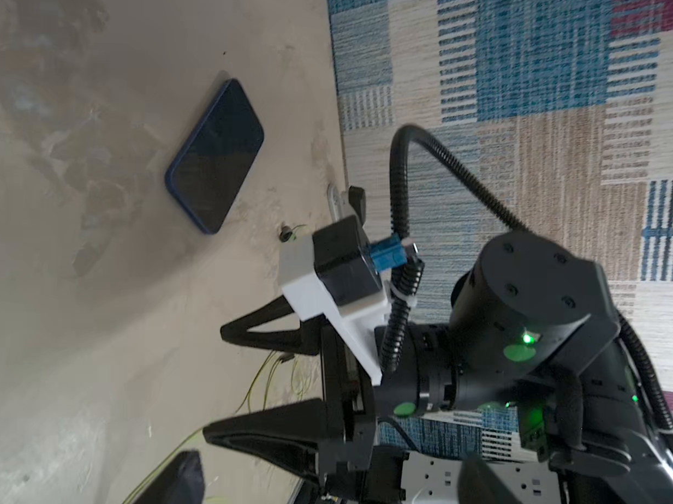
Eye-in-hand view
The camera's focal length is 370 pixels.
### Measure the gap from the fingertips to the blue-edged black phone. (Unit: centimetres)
29 cm

